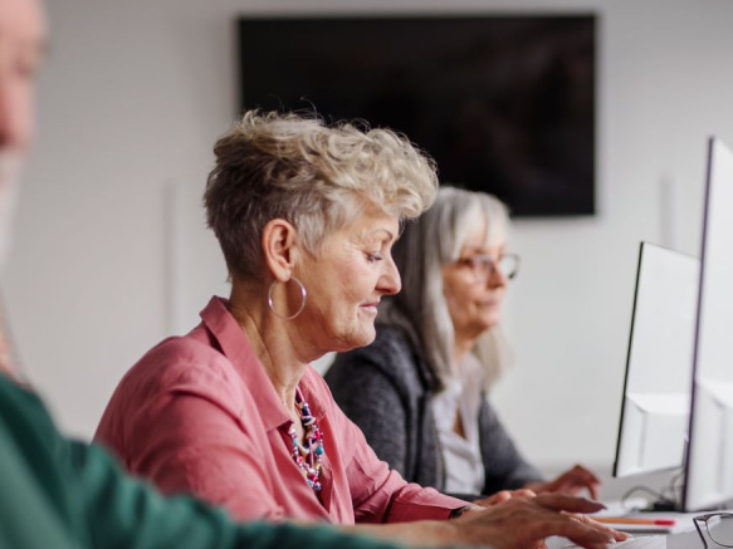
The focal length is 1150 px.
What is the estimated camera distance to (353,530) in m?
1.28

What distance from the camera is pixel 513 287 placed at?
4.29m

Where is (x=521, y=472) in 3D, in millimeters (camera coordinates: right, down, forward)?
(382, 491, 2838)

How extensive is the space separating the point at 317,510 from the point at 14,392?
0.74 metres

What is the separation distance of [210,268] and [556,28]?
1581 millimetres

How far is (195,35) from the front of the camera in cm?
435

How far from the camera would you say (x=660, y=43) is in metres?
4.39

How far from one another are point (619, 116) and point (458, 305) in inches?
73.4

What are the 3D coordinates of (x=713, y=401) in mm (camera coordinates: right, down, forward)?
(350, 128, 1158)

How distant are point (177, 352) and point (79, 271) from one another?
9.97 feet

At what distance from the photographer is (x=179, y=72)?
435cm

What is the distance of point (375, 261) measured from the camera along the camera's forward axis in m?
1.72

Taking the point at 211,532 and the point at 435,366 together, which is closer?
the point at 211,532

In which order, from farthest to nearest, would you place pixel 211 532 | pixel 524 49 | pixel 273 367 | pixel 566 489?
pixel 524 49 → pixel 566 489 → pixel 273 367 → pixel 211 532

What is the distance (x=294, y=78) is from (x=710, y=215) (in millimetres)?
3309

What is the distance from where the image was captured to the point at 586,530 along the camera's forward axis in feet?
4.76

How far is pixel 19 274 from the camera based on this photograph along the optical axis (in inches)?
170

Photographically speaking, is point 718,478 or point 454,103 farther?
point 454,103

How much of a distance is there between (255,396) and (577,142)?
3030mm

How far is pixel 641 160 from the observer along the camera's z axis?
14.2 feet

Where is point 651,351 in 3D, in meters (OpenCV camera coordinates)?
(0.46, 0.12, 1.84)

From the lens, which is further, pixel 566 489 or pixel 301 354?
pixel 566 489

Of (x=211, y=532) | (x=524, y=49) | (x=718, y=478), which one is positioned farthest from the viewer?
(x=524, y=49)
